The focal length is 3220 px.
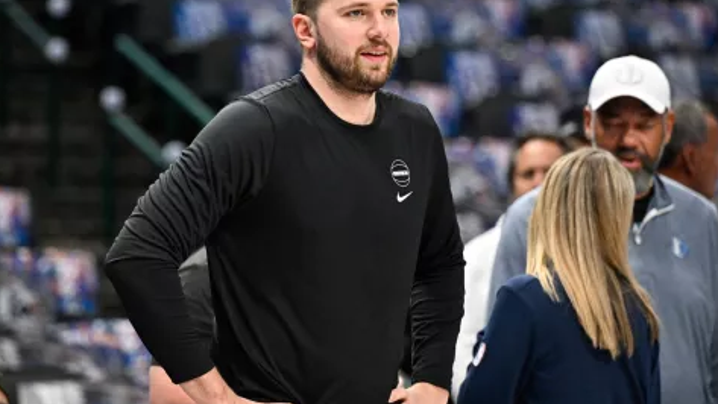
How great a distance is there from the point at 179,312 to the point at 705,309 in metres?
2.52

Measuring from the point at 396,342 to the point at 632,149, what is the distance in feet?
8.17

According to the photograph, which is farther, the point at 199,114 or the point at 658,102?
the point at 199,114

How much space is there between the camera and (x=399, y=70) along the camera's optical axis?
63.7ft

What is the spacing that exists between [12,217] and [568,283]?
28.2 ft

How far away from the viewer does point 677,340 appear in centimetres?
713

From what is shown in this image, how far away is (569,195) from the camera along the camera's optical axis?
251 inches

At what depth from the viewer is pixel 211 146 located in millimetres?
5084

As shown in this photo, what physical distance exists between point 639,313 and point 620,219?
0.65 feet

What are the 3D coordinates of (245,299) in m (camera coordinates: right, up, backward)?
(-0.18, -0.16, -5.15)

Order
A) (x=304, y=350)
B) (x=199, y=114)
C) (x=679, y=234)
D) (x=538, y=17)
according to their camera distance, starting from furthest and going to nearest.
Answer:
(x=538, y=17) > (x=199, y=114) > (x=679, y=234) > (x=304, y=350)

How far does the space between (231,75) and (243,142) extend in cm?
1185

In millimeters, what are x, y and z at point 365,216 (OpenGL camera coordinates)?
(10, -23, -5223)

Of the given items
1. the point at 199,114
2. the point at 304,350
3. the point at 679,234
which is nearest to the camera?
the point at 304,350

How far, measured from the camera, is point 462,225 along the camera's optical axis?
15598 mm

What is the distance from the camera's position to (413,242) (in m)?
5.41

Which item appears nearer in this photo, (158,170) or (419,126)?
(419,126)

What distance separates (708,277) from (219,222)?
7.90 feet

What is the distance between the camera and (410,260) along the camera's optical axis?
17.7ft

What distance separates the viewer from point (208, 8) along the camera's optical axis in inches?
697

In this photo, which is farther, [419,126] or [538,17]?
[538,17]

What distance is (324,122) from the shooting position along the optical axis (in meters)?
5.27

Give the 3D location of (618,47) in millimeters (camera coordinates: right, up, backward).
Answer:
(1761, 1045, -21855)
